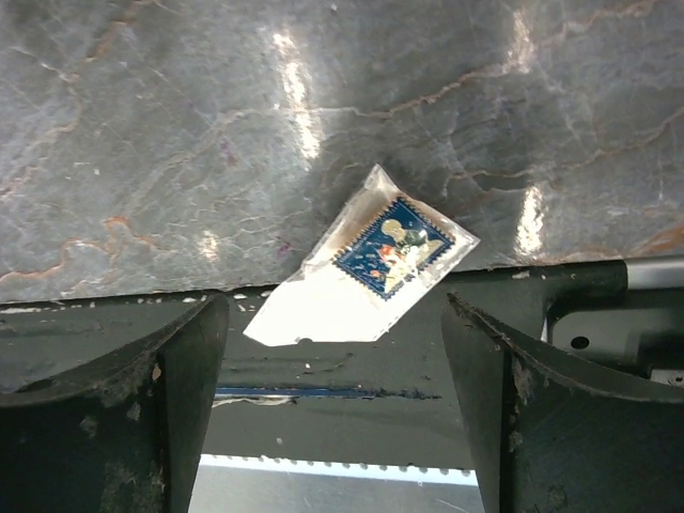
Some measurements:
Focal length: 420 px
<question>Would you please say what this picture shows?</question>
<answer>A small clear and white packet holding a blue postage stamp lies between two dark gripper fingers, partly over a grey stone-patterned surface.</answer>
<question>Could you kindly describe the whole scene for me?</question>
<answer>The upper part of the photo shows a shiny grey stone-like surface with rusty and pale veins and a few bright reflections. Below it is a dark, scuffed area with two worn dark gripper fingers reaching in from the bottom corners. Between their tips is a small packet with a blue, illustrated stamp, and part of a metal fitting is visible at the right edge.</answer>
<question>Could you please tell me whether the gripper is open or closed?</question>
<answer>It is open.</answer>
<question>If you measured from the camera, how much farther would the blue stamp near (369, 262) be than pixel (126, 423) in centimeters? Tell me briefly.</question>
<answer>Measured from the camera, the blue stamp near (369, 262) sits behind pixel (126, 423) by 8.2 centimeters.</answer>
